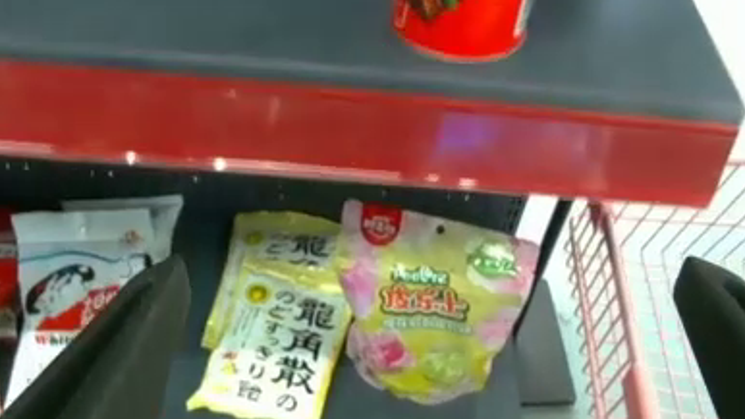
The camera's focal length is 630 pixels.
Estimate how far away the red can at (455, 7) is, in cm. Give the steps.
Physical size: about 5.8 cm
Endpoints: (394, 7), (525, 7)
Size in the image = 525 - 394 = 131 px
Distance = focal length * physical size / size in the image = 630 * 5.8 / 131 = 27.9 cm
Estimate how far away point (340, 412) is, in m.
0.636
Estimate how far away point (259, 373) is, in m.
0.627
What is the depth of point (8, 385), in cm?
62.1
